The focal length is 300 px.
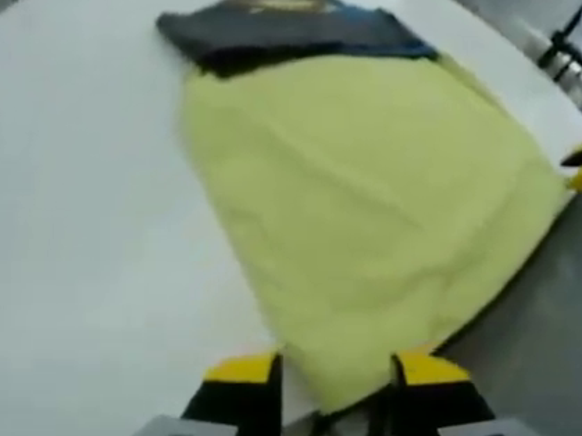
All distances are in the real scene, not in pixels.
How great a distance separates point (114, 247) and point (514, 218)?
28.2cm

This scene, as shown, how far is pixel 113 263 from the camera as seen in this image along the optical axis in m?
0.134

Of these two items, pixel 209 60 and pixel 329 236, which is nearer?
pixel 329 236

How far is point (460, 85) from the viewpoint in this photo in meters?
0.286

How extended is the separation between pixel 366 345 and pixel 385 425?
0.045 meters

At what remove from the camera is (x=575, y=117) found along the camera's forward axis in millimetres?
415

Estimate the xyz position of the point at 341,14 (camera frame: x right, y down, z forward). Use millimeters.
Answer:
(58, -283, 335)

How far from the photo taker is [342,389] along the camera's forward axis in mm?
118

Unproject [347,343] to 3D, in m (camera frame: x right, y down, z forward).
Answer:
(0.026, 0.059, 0.129)

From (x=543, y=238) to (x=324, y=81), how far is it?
0.244 metres

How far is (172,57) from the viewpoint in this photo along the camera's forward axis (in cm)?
23.1

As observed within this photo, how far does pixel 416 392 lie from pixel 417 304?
76 mm

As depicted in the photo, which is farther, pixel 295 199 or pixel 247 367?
pixel 295 199

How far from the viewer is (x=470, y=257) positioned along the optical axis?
164mm

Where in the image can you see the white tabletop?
(45, 225)

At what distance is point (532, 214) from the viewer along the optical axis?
200mm

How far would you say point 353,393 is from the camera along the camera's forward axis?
0.386ft

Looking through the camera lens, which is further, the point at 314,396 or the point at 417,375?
the point at 314,396

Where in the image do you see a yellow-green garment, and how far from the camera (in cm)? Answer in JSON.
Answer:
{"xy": [363, 204], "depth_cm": 16.4}
